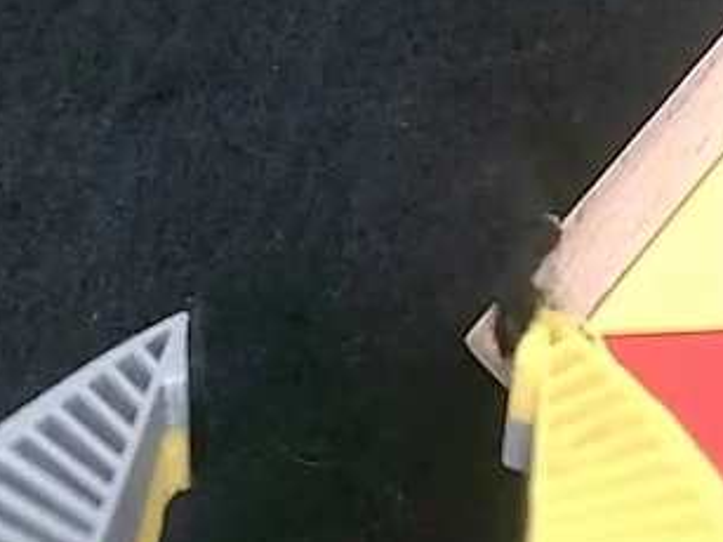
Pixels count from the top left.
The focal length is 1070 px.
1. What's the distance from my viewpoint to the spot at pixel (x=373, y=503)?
16.2 centimeters.
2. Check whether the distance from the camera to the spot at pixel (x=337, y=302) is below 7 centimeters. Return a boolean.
False
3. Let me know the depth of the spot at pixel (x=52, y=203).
15.2 centimeters.
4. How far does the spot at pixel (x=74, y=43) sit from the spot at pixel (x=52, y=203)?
2.4 centimeters.
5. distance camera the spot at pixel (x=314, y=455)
16.0 centimeters.
